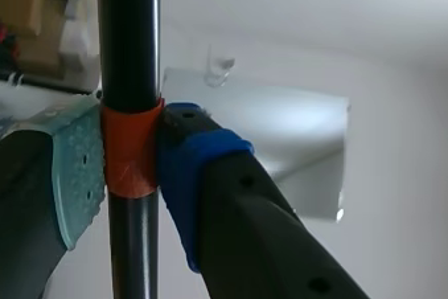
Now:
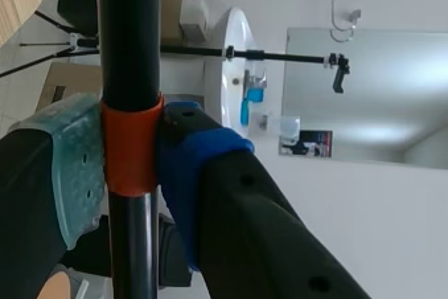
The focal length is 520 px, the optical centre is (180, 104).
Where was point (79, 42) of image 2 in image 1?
out of view
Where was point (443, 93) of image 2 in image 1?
[299, 143]
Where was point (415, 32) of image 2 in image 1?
[280, 85]
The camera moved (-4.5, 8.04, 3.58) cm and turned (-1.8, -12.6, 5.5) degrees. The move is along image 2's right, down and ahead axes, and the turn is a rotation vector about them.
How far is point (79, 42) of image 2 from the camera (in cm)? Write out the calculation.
Match in image 1: out of view, so can't triangulate
Estimated depth ≈ 160.9 cm
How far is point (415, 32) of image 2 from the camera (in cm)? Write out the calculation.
Match in image 1: (280, 85)
Lens distortion: small
Without the rotation = (280, 85) rotated by (1.8, 12.6, -5.5) degrees = (403, 51)
Disparity in y = 51 − 32 = 19 px
Pixels from centre = 51 − 104 = -53 px
Depth = (focal length × move down − pixels from centre × move ahead) / disparity = (520 × 8.04 − (-53) × 3.58) / 19 = (4180.8 − (-189.74)) / 19 = 4370.54 / 19 = 230.0 cm
